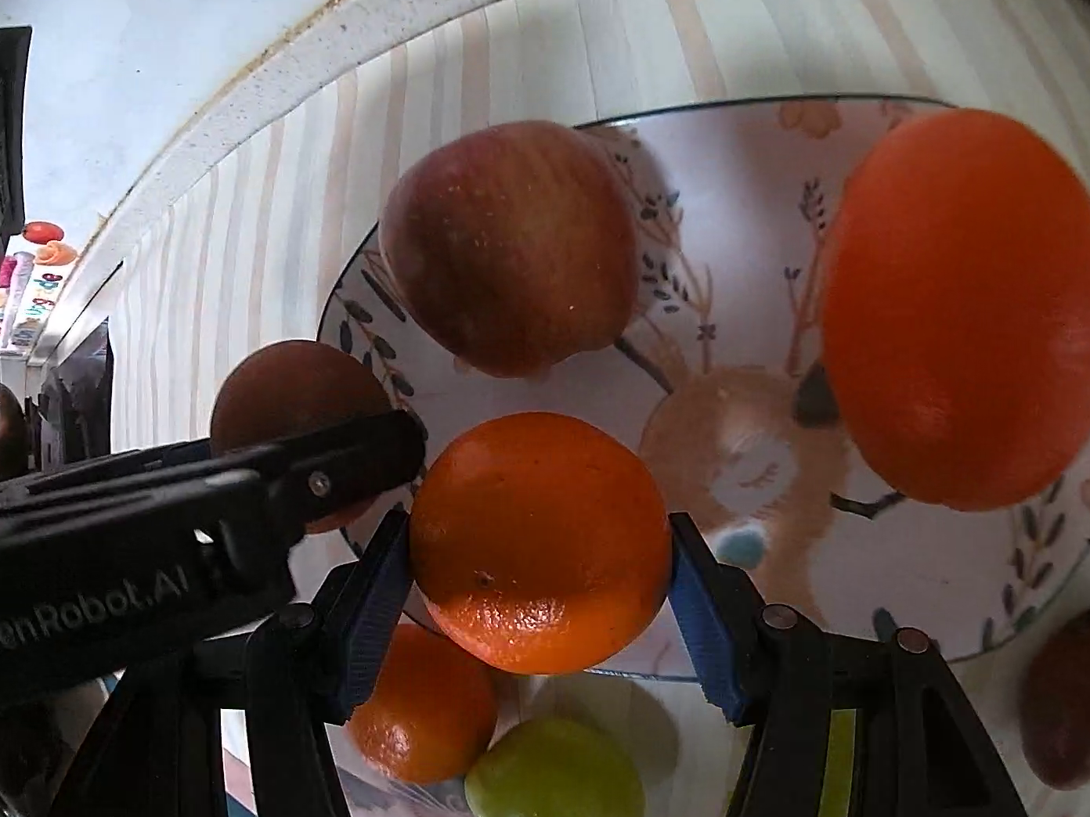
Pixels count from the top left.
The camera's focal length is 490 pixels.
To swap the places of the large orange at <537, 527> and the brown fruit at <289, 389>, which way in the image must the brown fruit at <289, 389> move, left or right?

right

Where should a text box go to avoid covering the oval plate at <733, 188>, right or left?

left

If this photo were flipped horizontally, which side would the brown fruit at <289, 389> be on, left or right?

right

